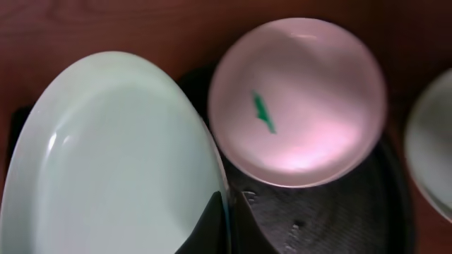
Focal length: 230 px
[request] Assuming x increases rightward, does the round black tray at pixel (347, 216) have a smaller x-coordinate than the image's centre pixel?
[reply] no
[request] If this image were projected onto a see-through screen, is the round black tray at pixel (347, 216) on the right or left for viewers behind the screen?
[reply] left
